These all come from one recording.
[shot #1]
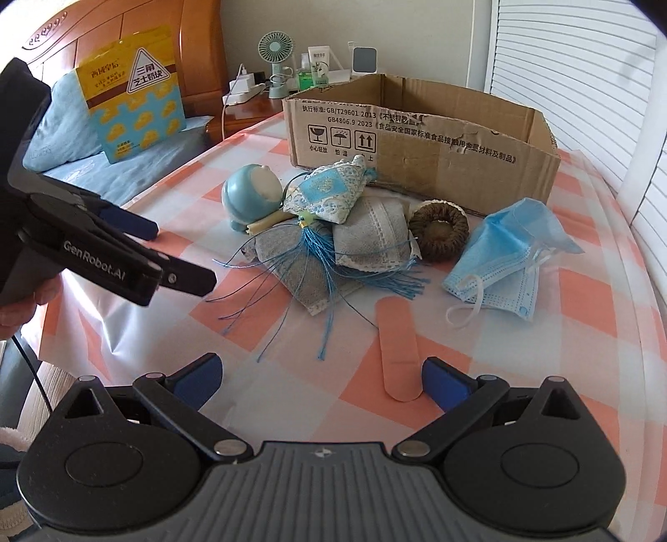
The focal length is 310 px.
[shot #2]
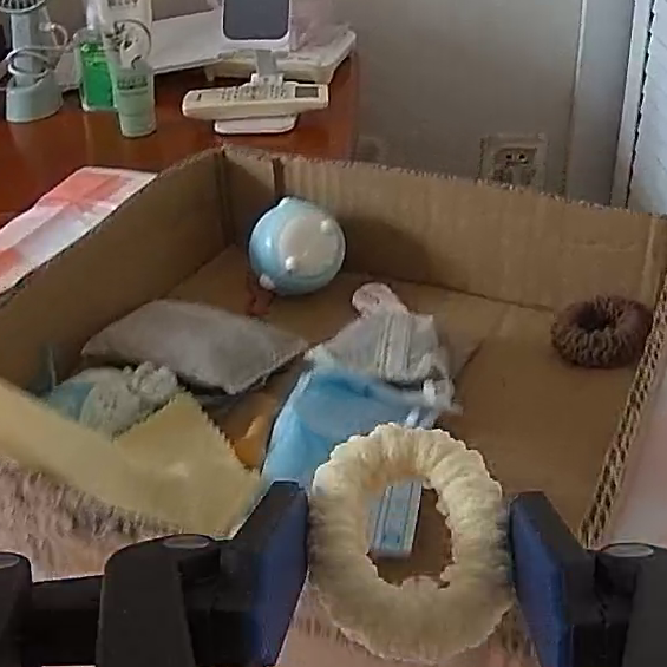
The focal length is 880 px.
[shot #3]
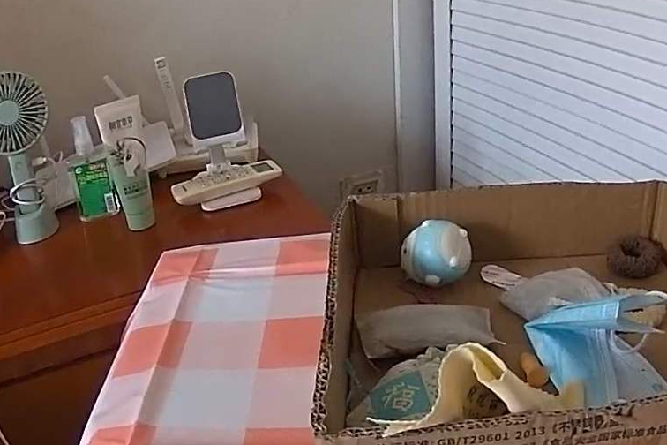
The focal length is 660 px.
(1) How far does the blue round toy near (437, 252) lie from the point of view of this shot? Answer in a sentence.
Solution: From the look of it, the blue round toy near (437, 252) is 440 mm from the camera.
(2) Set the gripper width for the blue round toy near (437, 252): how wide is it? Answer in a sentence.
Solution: For the blue round toy near (437, 252), the width is 48 mm.
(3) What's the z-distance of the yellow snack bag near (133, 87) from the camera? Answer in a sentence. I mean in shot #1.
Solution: The yellow snack bag near (133, 87) sits 518 mm from the camera.
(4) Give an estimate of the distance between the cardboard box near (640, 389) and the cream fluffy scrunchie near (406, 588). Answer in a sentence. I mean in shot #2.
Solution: A string stretched from the cardboard box near (640, 389) to the cream fluffy scrunchie near (406, 588) would measure 158 mm.
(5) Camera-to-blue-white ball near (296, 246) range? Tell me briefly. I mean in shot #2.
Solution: The blue-white ball near (296, 246) sits 408 mm from the camera.
